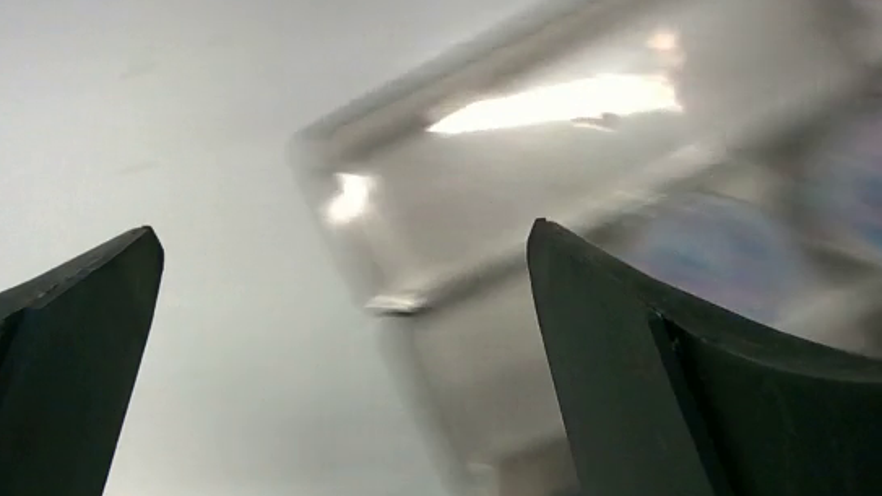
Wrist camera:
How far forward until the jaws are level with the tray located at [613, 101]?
~12.0 cm
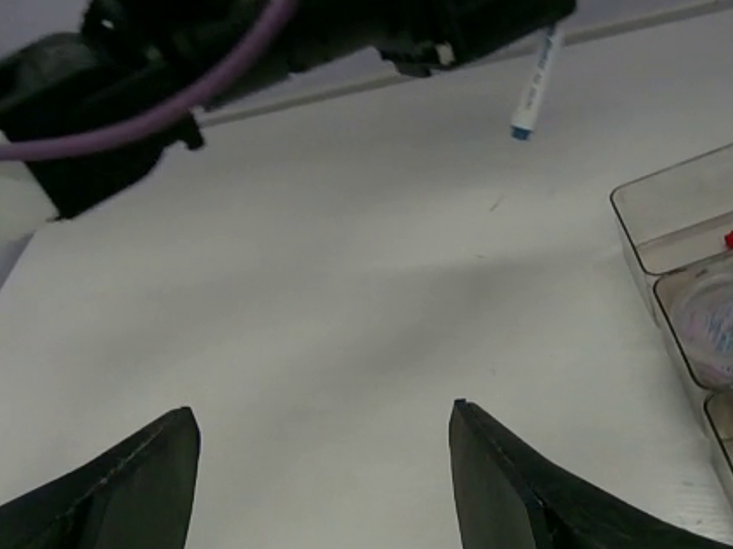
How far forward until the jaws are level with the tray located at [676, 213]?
~26.6 cm
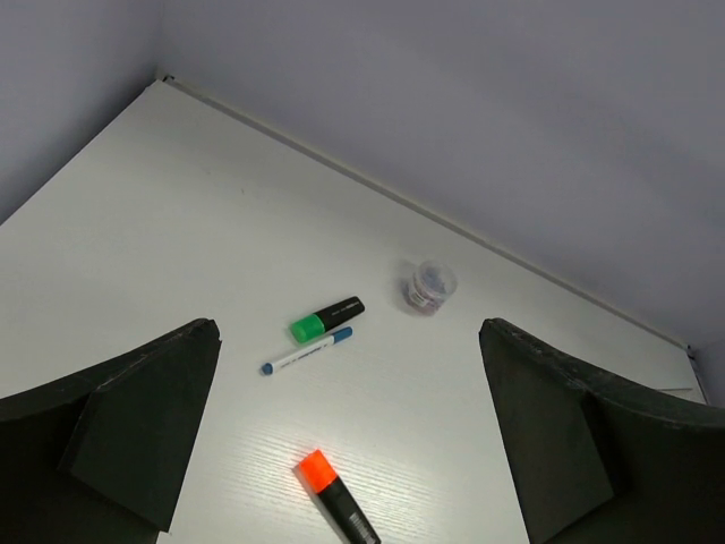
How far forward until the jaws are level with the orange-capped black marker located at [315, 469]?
~4.1 cm
